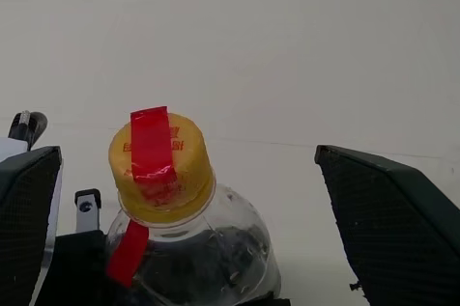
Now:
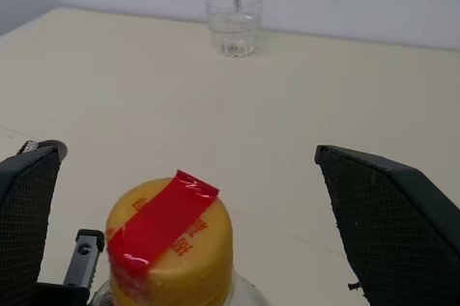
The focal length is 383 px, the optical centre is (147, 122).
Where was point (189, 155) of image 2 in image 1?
[130, 95]
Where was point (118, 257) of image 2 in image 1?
moved
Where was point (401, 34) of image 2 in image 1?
out of view
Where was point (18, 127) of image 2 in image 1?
out of view
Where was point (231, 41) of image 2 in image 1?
out of view
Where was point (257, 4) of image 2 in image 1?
out of view
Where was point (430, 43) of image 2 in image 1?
out of view
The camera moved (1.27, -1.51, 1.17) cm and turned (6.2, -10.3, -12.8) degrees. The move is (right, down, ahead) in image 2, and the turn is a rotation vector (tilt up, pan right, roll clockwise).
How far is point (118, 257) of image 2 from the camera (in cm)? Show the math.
In image 1: it moved, so can't triangulate
Depth by eye ≈ 8.2 cm
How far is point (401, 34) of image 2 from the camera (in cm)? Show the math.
In image 1: out of view, so can't triangulate
Depth by eye ≈ 54.2 cm
